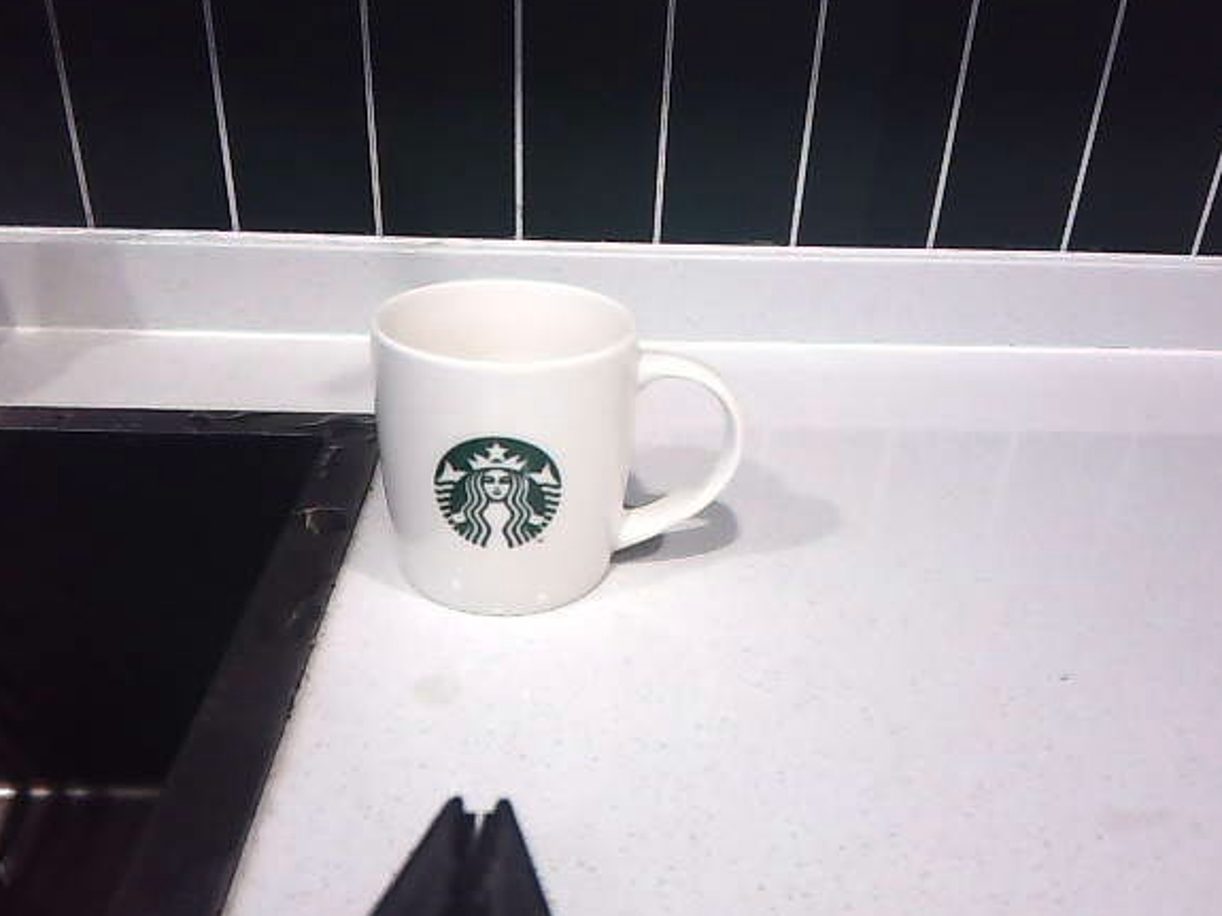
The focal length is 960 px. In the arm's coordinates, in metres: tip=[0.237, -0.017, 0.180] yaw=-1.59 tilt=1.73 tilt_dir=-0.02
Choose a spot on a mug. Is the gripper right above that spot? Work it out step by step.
Mug: at (508, 447)
Going straight down, the gripper lands: below the picture
Gap right in the picture ≈ -0.015 m
Gap up in the picture ≈ 0.192 m
Picture right, in the arm's axes = (cos(yaw), sin(yaw)) = (cos(-1.59), sin(-1.59)) = (-0.019, -1.000)
Picture up, in the arm's axes = (-sin(yaw), cos(yaw)) = (1.000, -0.019)
Move = gap right × picture right + gap up × picture up = -0.015 × (-0.019, -1.000) + 0.192 × (1.000, -0.019) = (0.192, 0.011) m
New position = tip + move = (0.237, -0.017) + (0.192, 0.011) = (0.429, -0.006) m
Length of the move = √(0.192² + 0.011²) = 0.192 m
Lined up (within 0.02 m)? 0.192 ≥ 0.02, so no
